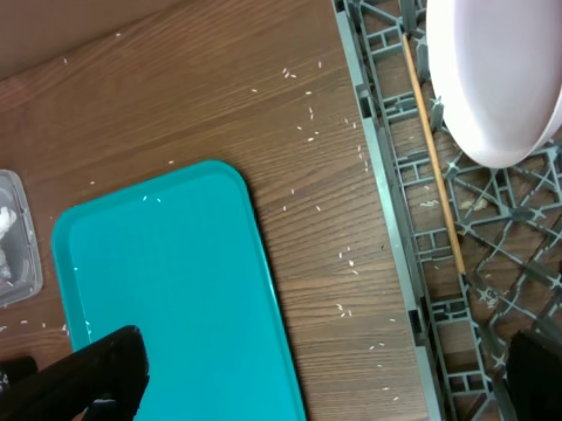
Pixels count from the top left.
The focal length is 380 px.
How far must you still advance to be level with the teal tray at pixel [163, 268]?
332 millimeters.
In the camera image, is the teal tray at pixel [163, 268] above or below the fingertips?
Above.
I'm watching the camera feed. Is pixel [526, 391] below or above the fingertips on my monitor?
Below.
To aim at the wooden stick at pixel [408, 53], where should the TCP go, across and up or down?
80 millimeters to the right; 56 millimeters up.
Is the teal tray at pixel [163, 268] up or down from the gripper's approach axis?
Down.
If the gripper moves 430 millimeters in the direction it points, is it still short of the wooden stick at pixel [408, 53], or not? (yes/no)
No.
